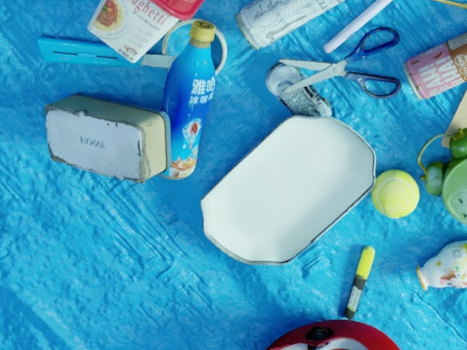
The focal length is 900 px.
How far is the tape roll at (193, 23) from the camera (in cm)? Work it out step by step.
Edges: (164, 36), (227, 59)
Actual span ~ 8.9 cm
Span in pixels = sqrt((227 - 164)**2 + (59 - 36)**2) = 67 px
Depth = focal length * actual span / span in pixels = 900 * 8.9 / 67 = 119.6 cm
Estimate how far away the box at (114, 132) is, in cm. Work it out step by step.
Edges: (45, 124), (168, 152)
Actual span ~ 16.4 cm
Span in pixels = sqrt((168 - 45)**2 + (152 - 124)**2) = 126 px
Depth = focal length * actual span / span in pixels = 900 * 16.4 / 126 = 117.1 cm
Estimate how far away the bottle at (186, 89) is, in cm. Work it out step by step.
Edges: (203, 20), (171, 178)
Actual span ~ 21.1 cm
Span in pixels = sqrt((203 - 171)**2 + (178 - 20)**2) = 161 px
Depth = focal length * actual span / span in pixels = 900 * 21.1 / 161 = 118.0 cm
